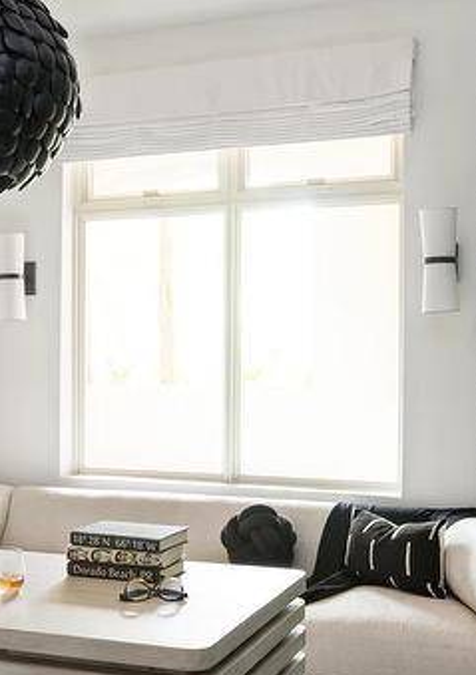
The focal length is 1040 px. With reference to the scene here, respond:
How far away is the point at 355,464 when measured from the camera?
467 cm

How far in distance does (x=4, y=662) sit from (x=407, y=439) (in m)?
2.86

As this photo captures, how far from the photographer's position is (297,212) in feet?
15.9

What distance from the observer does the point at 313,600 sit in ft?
12.4

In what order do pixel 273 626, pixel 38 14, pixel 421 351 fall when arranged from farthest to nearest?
pixel 421 351 → pixel 273 626 → pixel 38 14

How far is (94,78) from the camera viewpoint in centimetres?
499

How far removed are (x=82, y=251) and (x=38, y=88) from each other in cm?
357

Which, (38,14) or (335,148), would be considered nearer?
(38,14)

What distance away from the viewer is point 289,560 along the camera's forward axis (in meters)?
4.15

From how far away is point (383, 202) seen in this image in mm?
4728

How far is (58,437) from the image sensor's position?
16.4 feet

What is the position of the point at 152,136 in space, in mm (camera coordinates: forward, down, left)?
(4919, -906, 398)

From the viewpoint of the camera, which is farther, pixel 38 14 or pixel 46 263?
pixel 46 263

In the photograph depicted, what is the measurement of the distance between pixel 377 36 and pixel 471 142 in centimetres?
60

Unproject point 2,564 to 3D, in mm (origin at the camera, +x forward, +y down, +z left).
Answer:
(2113, 472, 490)

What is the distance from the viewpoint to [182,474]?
4.93 metres

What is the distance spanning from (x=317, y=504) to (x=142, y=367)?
1.23m

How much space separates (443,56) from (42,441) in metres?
2.45

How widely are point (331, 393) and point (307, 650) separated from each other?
1571mm

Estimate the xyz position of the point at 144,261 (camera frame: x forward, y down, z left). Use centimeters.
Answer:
(510, -36, 45)

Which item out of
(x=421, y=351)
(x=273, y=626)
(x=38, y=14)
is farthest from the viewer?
(x=421, y=351)

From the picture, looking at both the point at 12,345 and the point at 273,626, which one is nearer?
the point at 273,626

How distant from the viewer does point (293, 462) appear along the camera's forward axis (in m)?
4.78
